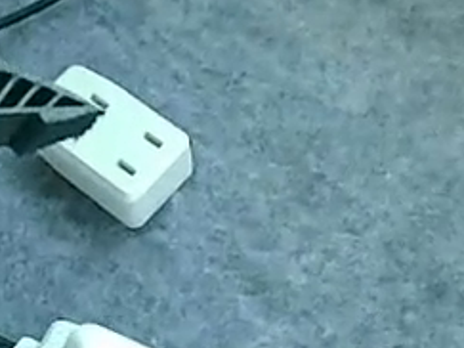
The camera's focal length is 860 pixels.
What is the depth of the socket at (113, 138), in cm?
25.2
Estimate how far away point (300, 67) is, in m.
0.27
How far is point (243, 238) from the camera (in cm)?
25.6
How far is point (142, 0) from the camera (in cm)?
28.3
